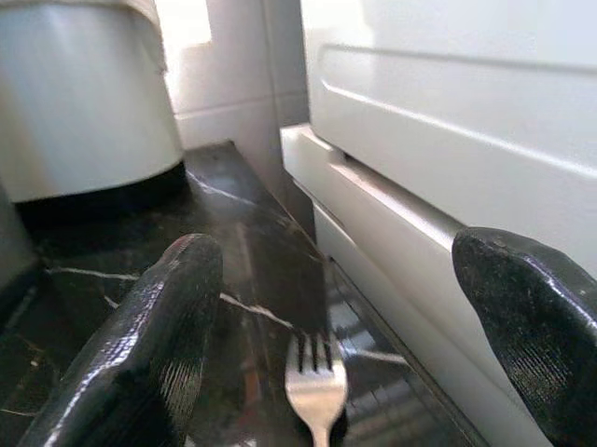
1. In this image, which is closer: the point at (34, 46) or the fork @ (316, 386)? Answer in a sentence.
The fork @ (316, 386) is closer to the camera.
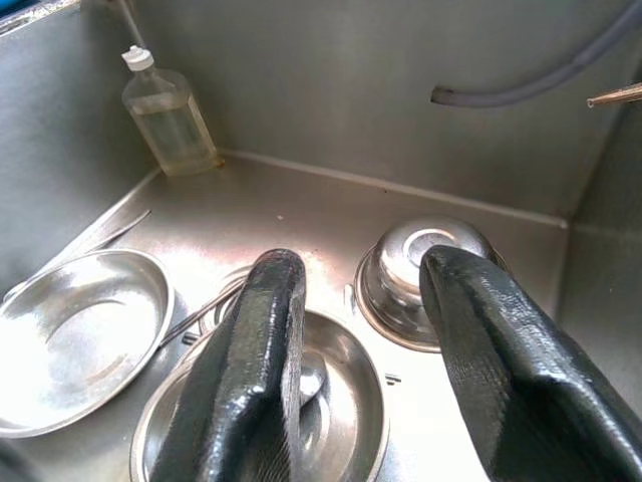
2. In this image, which is closer: the point at (555, 82) or the point at (67, 15)? Answer in a sentence.
The point at (555, 82) is closer to the camera.
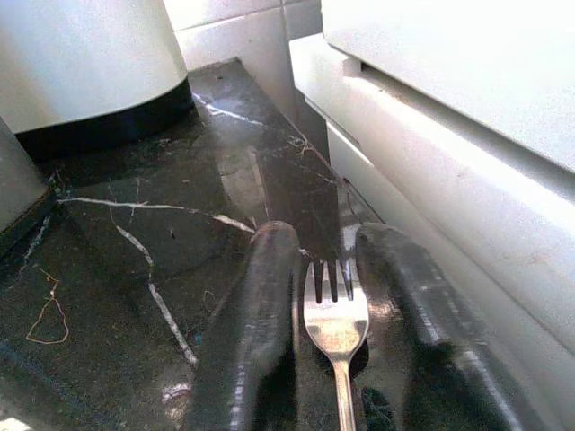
3. In this image, which is closer: the fork @ (337, 314) or the point at (467, 165)? Answer in a sentence.
The fork @ (337, 314) is closer to the camera.
